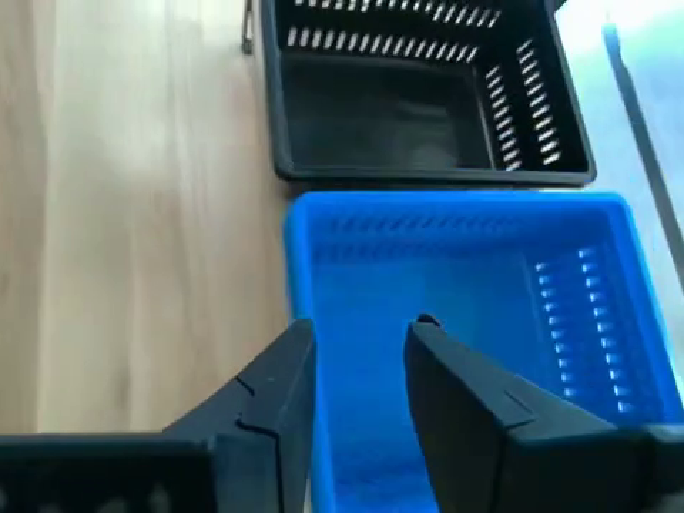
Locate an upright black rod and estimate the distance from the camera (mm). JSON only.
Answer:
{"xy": [247, 22], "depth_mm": 300}

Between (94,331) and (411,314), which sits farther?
(411,314)

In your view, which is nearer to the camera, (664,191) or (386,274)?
(386,274)

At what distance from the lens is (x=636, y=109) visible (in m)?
0.41

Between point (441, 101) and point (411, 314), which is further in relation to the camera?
point (441, 101)

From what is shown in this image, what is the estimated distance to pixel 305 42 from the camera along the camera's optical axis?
1.014ft

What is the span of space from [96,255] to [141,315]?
40 mm

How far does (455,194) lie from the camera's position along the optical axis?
243 mm

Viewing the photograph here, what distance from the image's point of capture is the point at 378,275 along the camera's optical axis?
0.28 meters

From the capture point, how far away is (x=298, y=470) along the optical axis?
7.5cm

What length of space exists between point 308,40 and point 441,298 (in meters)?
0.19

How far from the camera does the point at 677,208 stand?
40.3 centimetres

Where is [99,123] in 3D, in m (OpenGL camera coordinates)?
(-0.137, 0.075, -0.252)

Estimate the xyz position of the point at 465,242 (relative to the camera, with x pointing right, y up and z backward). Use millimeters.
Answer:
(76, 8, -290)

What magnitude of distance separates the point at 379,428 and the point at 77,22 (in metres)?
0.30

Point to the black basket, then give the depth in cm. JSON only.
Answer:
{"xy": [426, 99], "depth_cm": 32.9}

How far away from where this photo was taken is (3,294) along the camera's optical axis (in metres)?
0.22

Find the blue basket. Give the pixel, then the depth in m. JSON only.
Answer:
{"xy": [468, 298], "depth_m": 0.299}

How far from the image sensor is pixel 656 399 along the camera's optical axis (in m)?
0.25

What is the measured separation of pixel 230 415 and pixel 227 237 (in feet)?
0.69
